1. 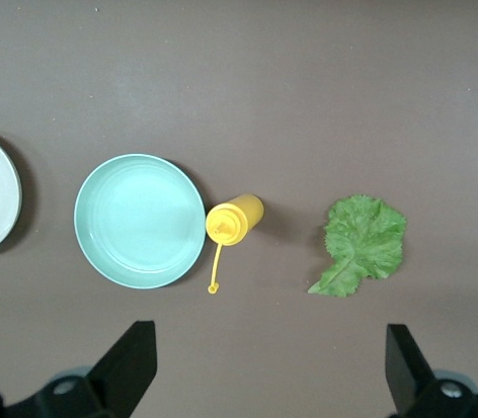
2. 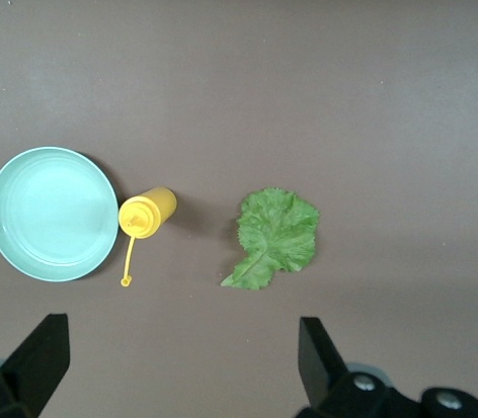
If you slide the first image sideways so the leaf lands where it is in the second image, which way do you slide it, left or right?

left

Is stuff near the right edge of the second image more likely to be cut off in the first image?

yes

